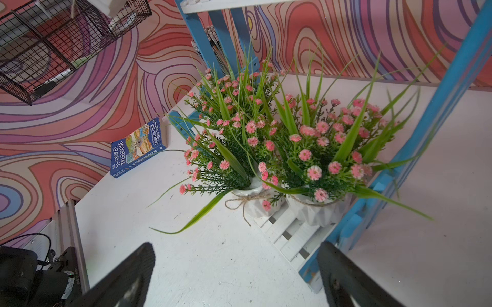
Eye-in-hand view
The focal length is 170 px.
1. Which way should I jog the tool to line it up with the white pot at (323, 213), left or right?
I'm going with right.
2. camera image wise should i go up or down to be aiming at the pink plant at (315, 170)
Up in the wrist-cam view.
3. right shift needed to reach the pink plant at (315, 170)? Write 1 for yes and 0 for no.
1
4. Teleop check — nudging the hand 3 inches forward, would it still be short of the pink plant at (315, 170)? Write 1 for yes and 0 for no.
0
